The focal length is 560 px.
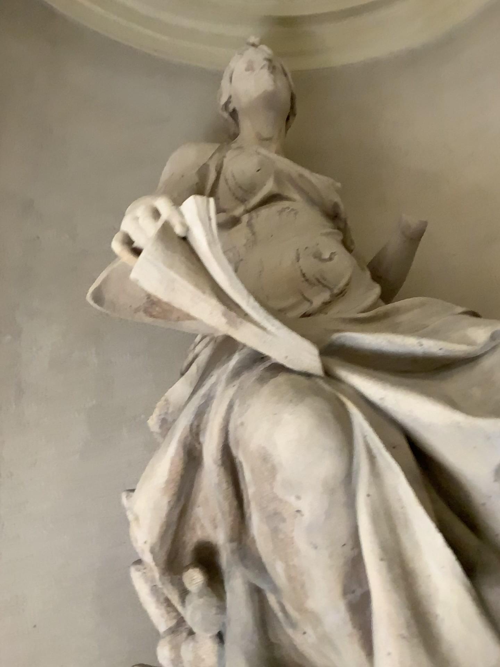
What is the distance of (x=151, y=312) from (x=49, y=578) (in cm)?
102

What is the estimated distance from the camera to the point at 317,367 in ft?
4.13

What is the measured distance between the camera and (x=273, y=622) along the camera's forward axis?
1.45 m

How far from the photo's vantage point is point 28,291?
87.1 inches

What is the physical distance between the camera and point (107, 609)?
6.25 feet

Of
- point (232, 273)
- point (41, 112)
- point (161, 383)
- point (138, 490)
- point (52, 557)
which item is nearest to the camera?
point (232, 273)

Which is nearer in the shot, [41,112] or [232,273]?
[232,273]

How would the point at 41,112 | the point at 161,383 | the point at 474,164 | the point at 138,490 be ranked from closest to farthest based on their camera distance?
the point at 138,490 → the point at 161,383 → the point at 41,112 → the point at 474,164

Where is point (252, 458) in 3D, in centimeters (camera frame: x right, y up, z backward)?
(0, -26, -116)

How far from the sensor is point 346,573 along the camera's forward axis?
122 centimetres

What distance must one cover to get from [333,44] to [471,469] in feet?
10.6

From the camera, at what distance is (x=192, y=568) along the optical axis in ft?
4.81

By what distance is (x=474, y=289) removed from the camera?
2760 millimetres

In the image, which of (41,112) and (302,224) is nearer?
(302,224)

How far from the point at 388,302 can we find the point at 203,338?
29.3 inches

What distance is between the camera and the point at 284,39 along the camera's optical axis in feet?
12.0

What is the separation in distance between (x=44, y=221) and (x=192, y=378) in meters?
1.18

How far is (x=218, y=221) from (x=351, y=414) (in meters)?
1.19

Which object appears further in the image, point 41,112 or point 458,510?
point 41,112

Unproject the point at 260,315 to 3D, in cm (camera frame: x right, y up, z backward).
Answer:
(2, 4, -127)

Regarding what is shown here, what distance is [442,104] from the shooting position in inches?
127

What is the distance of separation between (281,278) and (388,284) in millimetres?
554

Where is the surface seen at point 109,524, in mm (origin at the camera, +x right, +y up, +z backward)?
(-513, -696, -2016)
